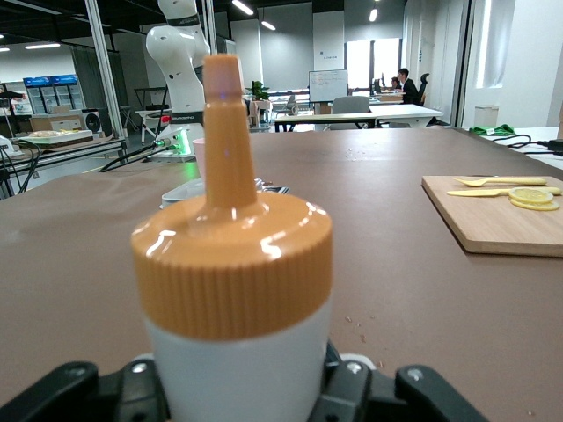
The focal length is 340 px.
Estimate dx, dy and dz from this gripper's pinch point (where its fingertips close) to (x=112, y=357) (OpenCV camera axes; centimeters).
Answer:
(-12.5, 5.5, 10.3)

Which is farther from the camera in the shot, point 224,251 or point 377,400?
point 377,400

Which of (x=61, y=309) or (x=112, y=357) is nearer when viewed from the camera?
(x=112, y=357)

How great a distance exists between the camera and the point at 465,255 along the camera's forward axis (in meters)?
0.400

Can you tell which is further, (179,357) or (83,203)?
(83,203)

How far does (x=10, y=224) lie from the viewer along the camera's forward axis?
0.577 metres

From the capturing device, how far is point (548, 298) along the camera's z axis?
312 millimetres

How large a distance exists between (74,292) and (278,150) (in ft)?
3.003

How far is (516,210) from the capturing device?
0.487 metres

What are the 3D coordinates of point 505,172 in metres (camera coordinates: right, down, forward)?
(0.502, -0.090, 0.764)

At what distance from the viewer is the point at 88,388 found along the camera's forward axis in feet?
0.332

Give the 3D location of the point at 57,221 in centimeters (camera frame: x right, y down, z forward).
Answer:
(-39.2, 1.5, 58.5)

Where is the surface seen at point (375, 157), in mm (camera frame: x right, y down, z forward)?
(267, -160, 993)

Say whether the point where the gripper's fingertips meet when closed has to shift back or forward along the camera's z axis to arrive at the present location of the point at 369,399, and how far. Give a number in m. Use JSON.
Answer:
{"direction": "back", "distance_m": 0.058}

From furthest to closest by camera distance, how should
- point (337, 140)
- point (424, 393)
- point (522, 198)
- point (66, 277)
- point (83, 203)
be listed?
point (337, 140) → point (83, 203) → point (522, 198) → point (66, 277) → point (424, 393)

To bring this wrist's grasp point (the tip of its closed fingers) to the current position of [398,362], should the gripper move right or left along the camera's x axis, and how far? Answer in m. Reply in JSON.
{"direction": "right", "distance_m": 0.095}

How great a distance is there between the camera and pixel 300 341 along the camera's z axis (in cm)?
8.6

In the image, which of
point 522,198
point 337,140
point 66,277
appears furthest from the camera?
point 337,140

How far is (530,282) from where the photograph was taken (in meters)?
0.339

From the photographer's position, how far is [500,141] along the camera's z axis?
121.3cm

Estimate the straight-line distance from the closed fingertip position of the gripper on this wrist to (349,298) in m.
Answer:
0.183

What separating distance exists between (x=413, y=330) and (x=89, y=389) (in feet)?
0.817

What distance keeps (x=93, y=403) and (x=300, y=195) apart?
578 millimetres

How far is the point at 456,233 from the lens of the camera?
0.450 metres

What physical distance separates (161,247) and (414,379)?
0.087 metres

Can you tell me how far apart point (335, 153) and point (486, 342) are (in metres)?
0.875

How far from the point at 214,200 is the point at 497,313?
308 mm
